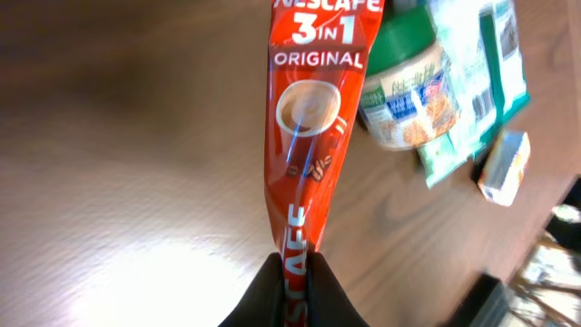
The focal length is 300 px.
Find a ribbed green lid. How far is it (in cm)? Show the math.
Position in the image: (406, 34)
Edges: (387, 20), (404, 60)
Apparent size = sqrt((404 - 387)^2 + (60 - 20)^2) = 43 px
Actual size ≈ 2.6 cm
Distance = focal length * actual size / apparent size = 300 * 2.6 / 43 = 18.1 cm
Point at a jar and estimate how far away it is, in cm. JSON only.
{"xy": [408, 105], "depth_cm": 18.9}
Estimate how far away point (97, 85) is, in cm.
15.2
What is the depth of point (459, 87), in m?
0.293
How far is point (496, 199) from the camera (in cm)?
34.5
